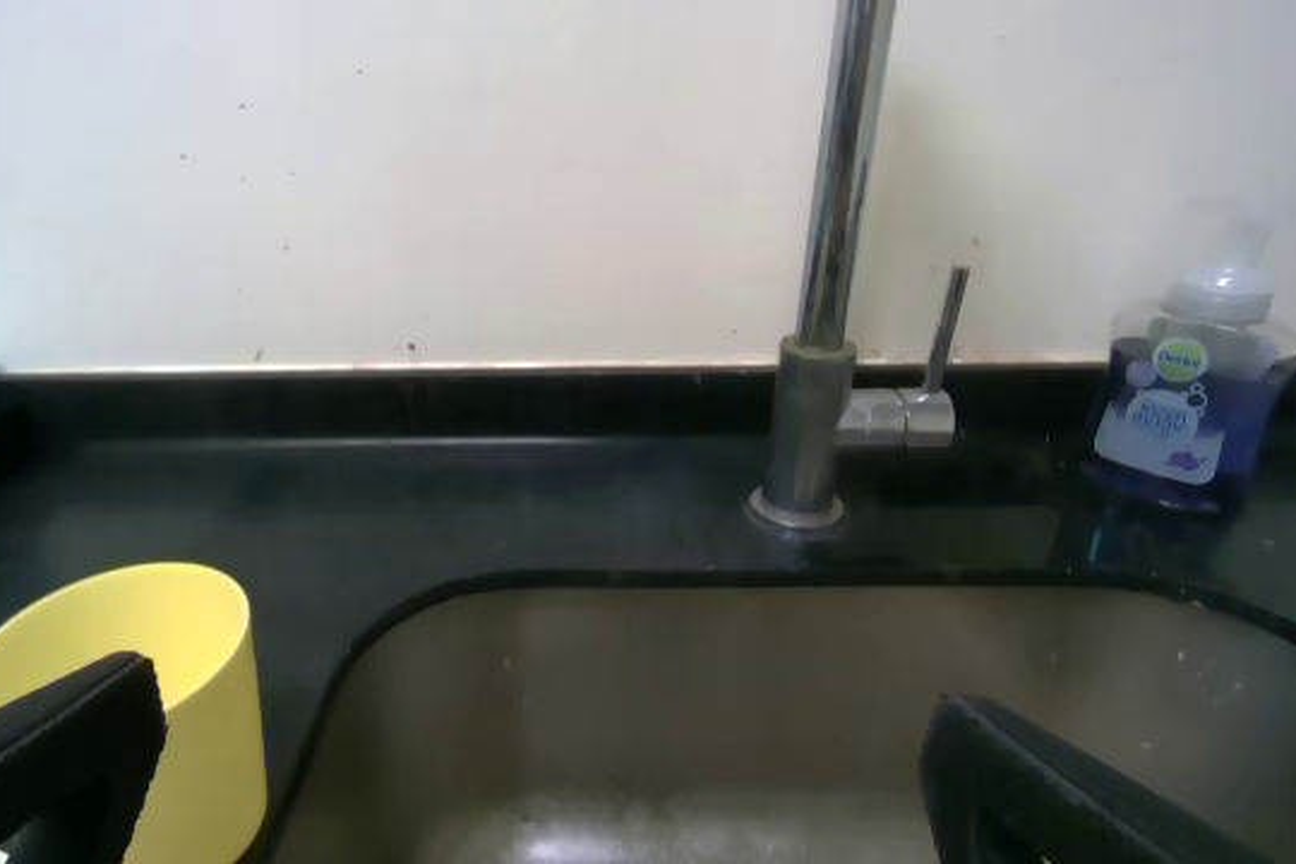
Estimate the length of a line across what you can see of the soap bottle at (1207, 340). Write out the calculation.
Physical span ≈ 16.1 cm
Endpoints: (1140, 496), (1259, 222)
Span in the image = √((1259 − 1140)² + (496 − 222)²) = 299 px
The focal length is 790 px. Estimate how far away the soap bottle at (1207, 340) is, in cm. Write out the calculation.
Depth = focal length × physical span / span in the image = 790 × 16.1 / 299 = 42.5 cm
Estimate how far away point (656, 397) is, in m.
0.53
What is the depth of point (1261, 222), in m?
0.43
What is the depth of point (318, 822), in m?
0.28
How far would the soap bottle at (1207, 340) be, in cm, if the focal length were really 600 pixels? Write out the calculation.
Depth = focal length × physical span / span in the image = 600 × 16.1 / 299 = 32.3 cm
